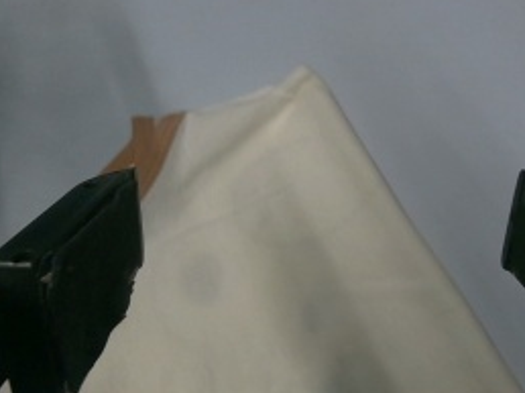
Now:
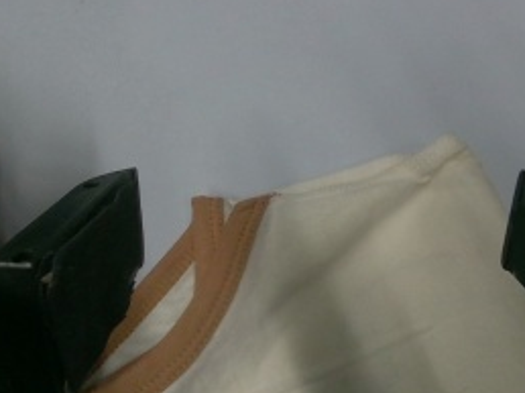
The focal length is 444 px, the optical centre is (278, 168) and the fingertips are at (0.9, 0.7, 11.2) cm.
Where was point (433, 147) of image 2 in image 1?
[294, 74]
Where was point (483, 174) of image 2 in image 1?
[328, 91]
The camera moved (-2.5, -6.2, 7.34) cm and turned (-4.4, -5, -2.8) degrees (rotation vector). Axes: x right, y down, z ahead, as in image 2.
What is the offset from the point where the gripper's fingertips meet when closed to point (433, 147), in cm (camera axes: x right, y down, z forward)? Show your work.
In image 1: (294, 74)
Lens distortion: small
With the camera's turn undone = (294, 74) rotated by (4.4, 5, 2.8) degrees = (339, 39)
Shift in y = 39 - 147 = -108 px
Pixels from centre = 39 - 168 = -129 px
Depth = (focal length · move down - pixels from centre · move ahead) / shift = (444 · (-6.2) - (-129) · 7.34) / (-108) = (-2752.8 - (-946.86)) / (-108) = -1805.94 / (-108) = 16.7 cm
Right of the camera = (x - centre x) · depth / focal length = (433 - 278) · 16.7 / 444 = 5.8 cm
Down from the camera = (y - centre y) · depth / focal length = (147 - 168) · 16.7 / 444 = -0.8 cm
Offset = (right, down, depth) - fingertips = (5.8, -0.8, 16.7) - (0.9, 0.7, 11.2) = (4.9, -1.5, 5.5) cm
Between the fingers? no
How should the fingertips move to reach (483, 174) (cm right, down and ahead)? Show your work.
In image 1: (328, 91)
Lens distortion: small
With the camera's turn undone = (328, 91) rotated by (4.4, 5, 2.8) degrees = (374, 58)
Shift in y = 58 - 174 = -116 px
Pixels from centre = 58 - 168 = -110 px
Depth = (focal length · move down - pixels from centre · move ahead) / shift = (444 · (-6.2) - (-110) · 7.34) / (-116) = (-2752.8 - (-807.4)) / (-116) = -1945.4 / (-116) = 16.8 cm
Right of the camera = (x - centre x) · depth / focal length = (483 - 278) · 16.8 / 444 = 7.8 cm
Down from the camera = (y - centre y) · depth / focal length = (174 - 168) · 16.8 / 444 = 0.2 cm
Offset = (right, down, depth) - fingertips = (7.8, 0.2, 16.8) - (0.9, 0.7, 11.2) = (6.9, -0.5, 5.6) cm
Between the fingers? no
